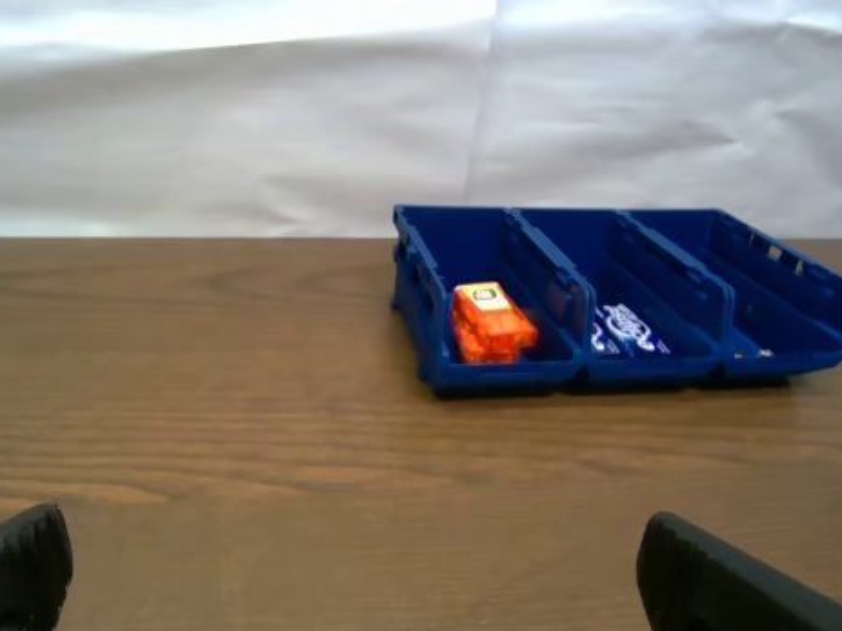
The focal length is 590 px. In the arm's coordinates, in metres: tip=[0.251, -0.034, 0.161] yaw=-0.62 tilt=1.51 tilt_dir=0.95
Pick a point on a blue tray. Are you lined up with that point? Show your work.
Blue tray: at (728, 293)
Where the gripper would land if lowered straight down: below the image
Gap right in the image ≈ 0.239 m
Gap up in the image ≈ 0.291 m
Image right, in the arm's axes = (cos(yaw), sin(yaw)) = (cos(-0.62), sin(-0.62)) = (0.814, -0.581)
Image up, in the arm's axes = (-sin(yaw), cos(yaw)) = (0.581, 0.814)
Move = gap right × image right + gap up × image up = 0.239 × (0.814, -0.581) + 0.291 × (0.581, 0.814) = (0.364, 0.098) m
New position = tip + move = (0.251, -0.034) + (0.364, 0.098) = (0.615, 0.064) m
Distance to move = √(0.364² + 0.098²) = 0.377 m
Lined up (within 0.02 m)? 0.377 ≥ 0.02, so no
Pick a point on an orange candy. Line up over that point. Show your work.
Orange candy: at (493, 328)
Where the gripper would land if lowered straight down: below the image
Gap right in the image ≈ 0.092 m
Gap up in the image ≈ 0.284 m
Image right, in the arm's axes = (cos(yaw), sin(yaw)) = (cos(-0.62), sin(-0.62)) = (0.814, -0.581)
Image up, in the arm's axes = (-sin(yaw), cos(yaw)) = (0.581, 0.814)
Move = gap right × image right + gap up × image up = 0.092 × (0.814, -0.581) + 0.284 × (0.581, 0.814) = (0.240, 0.178) m
New position = tip + move = (0.251, -0.034) + (0.240, 0.178) = (0.491, 0.144) m
Distance to move = √(0.240² + 0.178²) = 0.299 m
Already lined up (within 0.02 m)? 0.299 ≥ 0.02, so no
